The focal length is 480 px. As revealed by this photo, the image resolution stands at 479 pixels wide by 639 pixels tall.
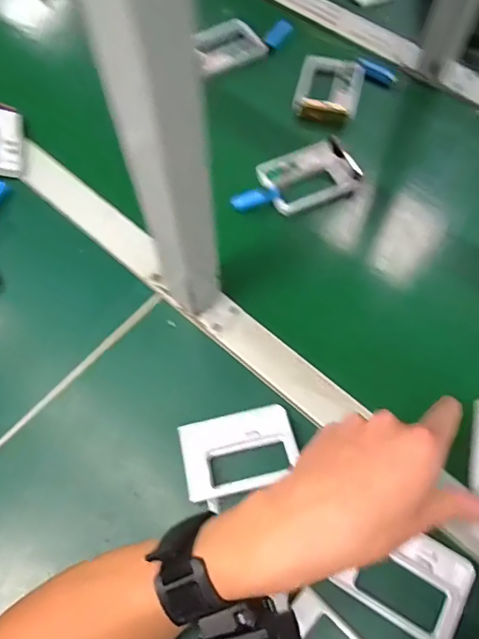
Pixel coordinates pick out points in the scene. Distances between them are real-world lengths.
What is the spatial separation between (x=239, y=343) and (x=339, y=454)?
0.712 feet

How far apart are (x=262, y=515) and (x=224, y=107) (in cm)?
50.1

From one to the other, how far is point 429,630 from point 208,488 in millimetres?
196

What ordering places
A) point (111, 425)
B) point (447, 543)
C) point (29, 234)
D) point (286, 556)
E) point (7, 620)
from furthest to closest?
1. point (29, 234)
2. point (111, 425)
3. point (447, 543)
4. point (7, 620)
5. point (286, 556)

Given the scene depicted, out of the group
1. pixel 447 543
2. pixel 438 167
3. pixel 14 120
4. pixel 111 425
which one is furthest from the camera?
pixel 438 167

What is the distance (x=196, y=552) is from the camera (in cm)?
26.2

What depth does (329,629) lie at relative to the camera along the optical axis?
1.221 ft

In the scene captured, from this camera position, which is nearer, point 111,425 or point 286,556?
point 286,556

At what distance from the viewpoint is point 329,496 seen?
25.3cm

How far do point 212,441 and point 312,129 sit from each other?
0.409 metres

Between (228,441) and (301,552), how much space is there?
0.582 ft

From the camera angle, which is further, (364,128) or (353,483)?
(364,128)

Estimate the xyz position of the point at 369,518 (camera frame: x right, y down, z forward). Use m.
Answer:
(0.067, 0.103, 0.250)

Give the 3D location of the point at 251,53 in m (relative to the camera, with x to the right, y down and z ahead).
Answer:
(0.016, -0.353, 0.648)

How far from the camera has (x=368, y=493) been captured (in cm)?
25.4

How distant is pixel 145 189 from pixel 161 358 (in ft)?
0.649

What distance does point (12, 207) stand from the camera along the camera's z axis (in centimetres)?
52.7

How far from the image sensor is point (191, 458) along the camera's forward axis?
40.4cm

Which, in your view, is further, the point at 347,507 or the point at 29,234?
the point at 29,234

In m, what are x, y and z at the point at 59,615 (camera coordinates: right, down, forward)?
(-0.116, 0.190, 0.307)

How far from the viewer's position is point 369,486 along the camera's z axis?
0.255 metres

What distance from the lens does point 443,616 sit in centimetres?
36.6

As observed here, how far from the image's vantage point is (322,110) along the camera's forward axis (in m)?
0.586
